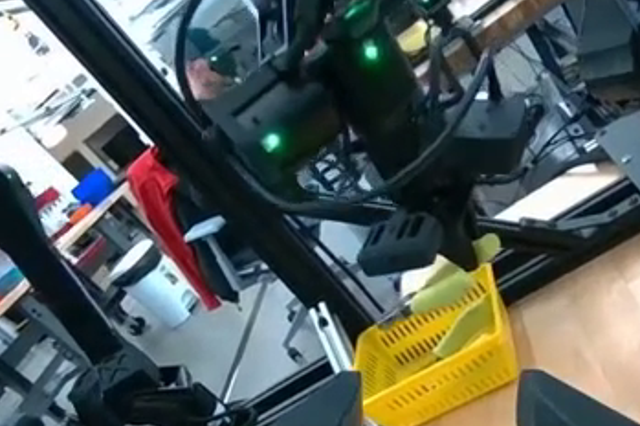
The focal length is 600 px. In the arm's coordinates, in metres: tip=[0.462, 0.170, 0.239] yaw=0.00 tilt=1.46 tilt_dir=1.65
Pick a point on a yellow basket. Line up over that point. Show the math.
Yellow basket: pixel (419, 388)
Spot straight below the gripper: below the image
Gap right in the image ≈ -0.132 m
Gap up in the image ≈ 0.316 m
Image right, in the arm's axes = (cos(yaw), sin(yaw)) = (cos(0.00), sin(0.00)) = (1.000, 0.000)
Image up, in the arm's axes = (-sin(yaw), cos(yaw)) = (0.000, 1.000)
Move = gap right × image right + gap up × image up = -0.132 × (1.000, 0.000) + 0.316 × (0.000, 1.000) = (-0.132, 0.316) m
New position = tip + move = (0.462, 0.170) + (-0.132, 0.316) = (0.330, 0.486) m
Length of the move = √((-0.132)² + 0.316²) = 0.342 m
Lined up already (within 0.02 m)? 0.342 ≥ 0.02, so no
